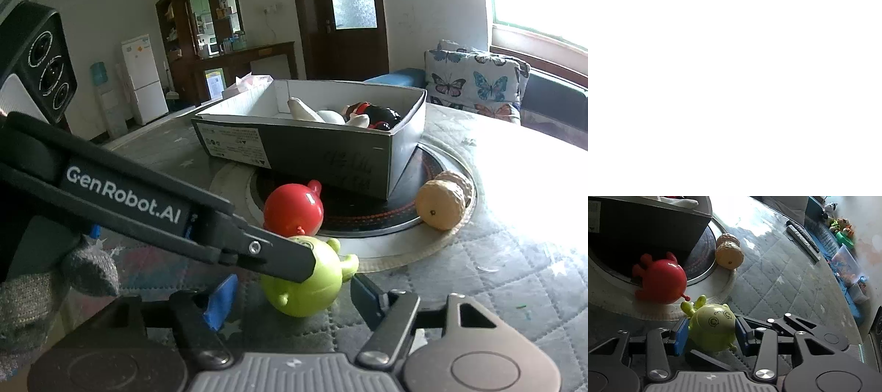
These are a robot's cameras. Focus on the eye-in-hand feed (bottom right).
> Give me the width of the tan peanut-shaped toy seen at (729,251), please. Use a full sentence.
Width-wise, the tan peanut-shaped toy seen at (729,251) comes in at 4.2 centimeters.
> the depth at the round black turntable seen at (703,252)? Use a full sentence.
The round black turntable seen at (703,252) sits 29.5 centimeters from the camera.
> Need to know the nearer one: the red round toy seen at (660,281) or the green round toy seen at (714,327). Use a full sentence.
Measured from the camera, the closer of the red round toy seen at (660,281) and the green round toy seen at (714,327) is the green round toy.
